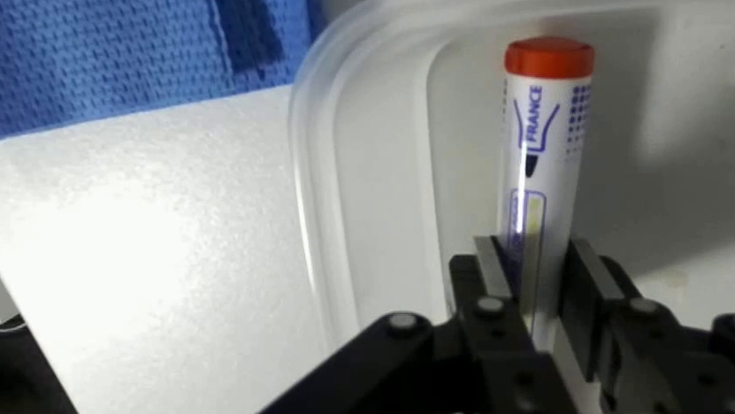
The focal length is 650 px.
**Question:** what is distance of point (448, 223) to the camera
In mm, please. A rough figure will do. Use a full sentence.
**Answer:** The camera sees point (448, 223) at a depth of 190 millimeters.

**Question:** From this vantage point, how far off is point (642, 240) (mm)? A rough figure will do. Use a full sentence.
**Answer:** From where the picture was taken, point (642, 240) is about 173 millimeters away.

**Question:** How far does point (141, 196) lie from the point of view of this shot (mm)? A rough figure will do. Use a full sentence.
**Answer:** From the viewpoint of this photo, point (141, 196) is 222 millimeters away.

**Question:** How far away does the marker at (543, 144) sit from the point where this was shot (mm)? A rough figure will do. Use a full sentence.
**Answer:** The marker at (543, 144) appears at a camera distance of 141 millimeters.

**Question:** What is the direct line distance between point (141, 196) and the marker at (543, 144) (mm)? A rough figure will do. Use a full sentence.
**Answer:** As the crow flies, point (141, 196) to the marker at (543, 144) is 140 millimeters.

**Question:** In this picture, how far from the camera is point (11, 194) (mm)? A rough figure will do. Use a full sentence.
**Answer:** Along the camera's viewing axis, point (11, 194) is 239 millimeters out.

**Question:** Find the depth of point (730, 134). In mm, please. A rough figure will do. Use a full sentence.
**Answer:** Point (730, 134) sits 156 millimeters from the camera.

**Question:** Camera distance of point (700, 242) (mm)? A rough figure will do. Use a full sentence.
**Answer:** The distance from the camera to point (700, 242) is 168 millimeters.

